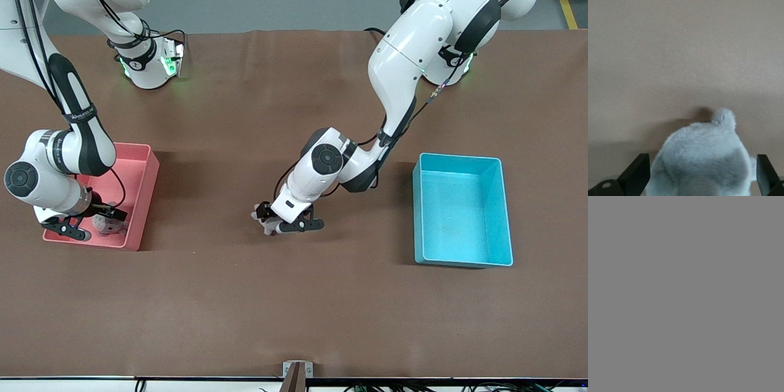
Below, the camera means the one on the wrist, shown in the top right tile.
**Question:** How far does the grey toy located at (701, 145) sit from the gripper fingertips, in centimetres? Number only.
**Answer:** 2.6

